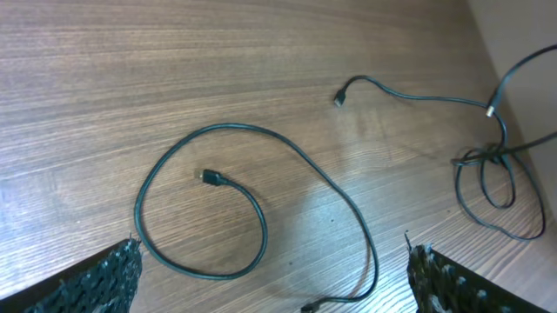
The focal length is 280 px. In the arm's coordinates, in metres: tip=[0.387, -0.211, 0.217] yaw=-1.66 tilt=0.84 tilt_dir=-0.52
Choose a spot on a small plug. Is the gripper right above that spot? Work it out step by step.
Small plug: at (211, 177)
Spot straight below the gripper: (183, 244)
Gap right in the image ≈ 0.022 m
Gap up in the image ≈ 0.072 m
Image right, in the arm's axes = (cos(yaw), sin(yaw)) = (cos(-1.66), sin(-1.66)) = (-0.089, -0.996)
Image up, in the arm's axes = (-sin(yaw), cos(yaw)) = (0.996, -0.089)
Move = gap right * image right + gap up * image up = 0.022 * (-0.089, -0.996) + 0.072 * (0.996, -0.089) = (0.070, -0.028) m
Goal = tip + move = (0.387, -0.211) + (0.070, -0.028) = (0.457, -0.239) m
Distance to move = sqrt(0.070^2 + (-0.028)^2) = 0.075 m
Lined up (within 0.02 m)? 0.075 >= 0.02, so no
